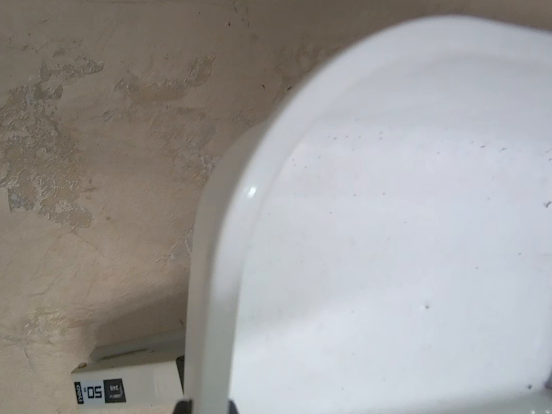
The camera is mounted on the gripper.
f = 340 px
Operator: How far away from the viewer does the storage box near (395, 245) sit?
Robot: 15.3 cm
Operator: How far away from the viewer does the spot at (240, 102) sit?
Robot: 23.4 cm
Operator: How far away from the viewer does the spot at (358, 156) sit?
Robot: 13.7 cm
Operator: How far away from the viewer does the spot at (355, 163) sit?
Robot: 13.7 cm
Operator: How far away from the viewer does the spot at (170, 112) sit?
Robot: 23.5 cm
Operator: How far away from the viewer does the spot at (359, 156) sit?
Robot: 13.7 cm
